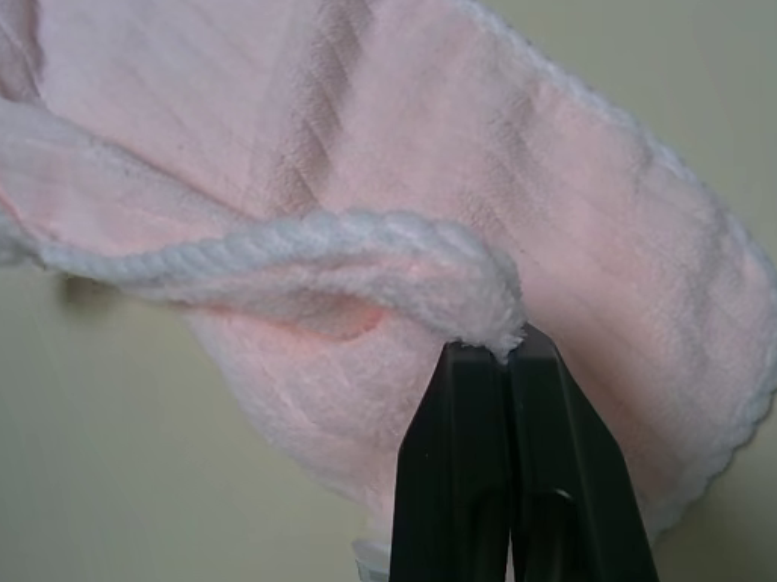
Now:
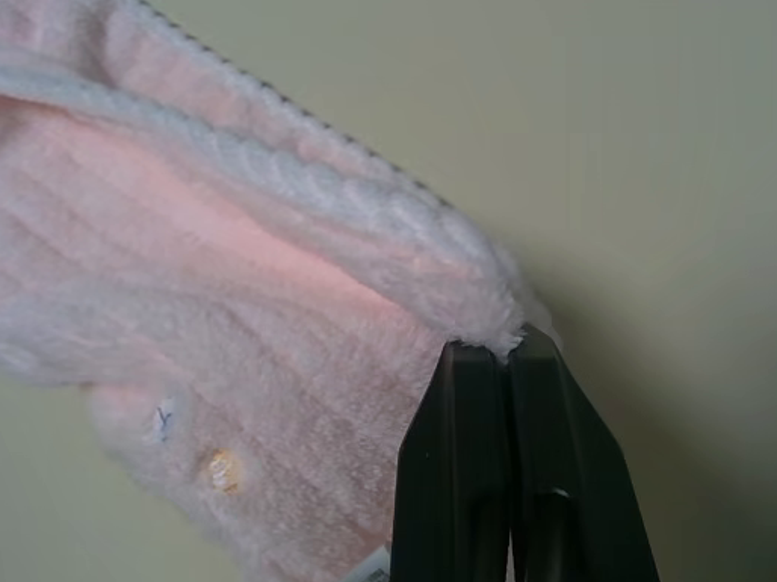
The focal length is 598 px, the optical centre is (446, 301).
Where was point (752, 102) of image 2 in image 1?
out of view
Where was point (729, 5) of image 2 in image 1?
out of view
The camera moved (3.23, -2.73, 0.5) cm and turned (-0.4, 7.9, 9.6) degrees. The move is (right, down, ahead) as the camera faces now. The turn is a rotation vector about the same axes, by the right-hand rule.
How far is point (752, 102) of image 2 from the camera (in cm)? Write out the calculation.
Same point in image 1: out of view, so can't triangulate
Estimated depth ≈ 18.5 cm
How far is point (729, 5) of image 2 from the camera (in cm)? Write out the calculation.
Same point in image 1: out of view, so can't triangulate
Estimated depth ≈ 19.1 cm
